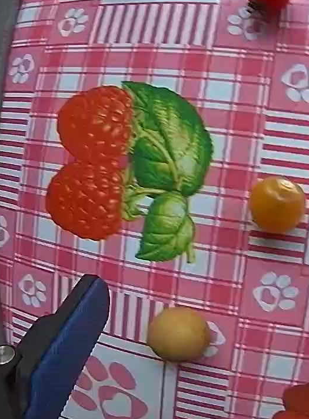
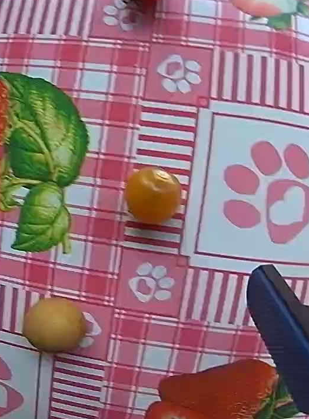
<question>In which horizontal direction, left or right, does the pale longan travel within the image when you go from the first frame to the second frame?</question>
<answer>Left.</answer>
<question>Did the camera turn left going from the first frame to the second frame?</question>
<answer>No.</answer>
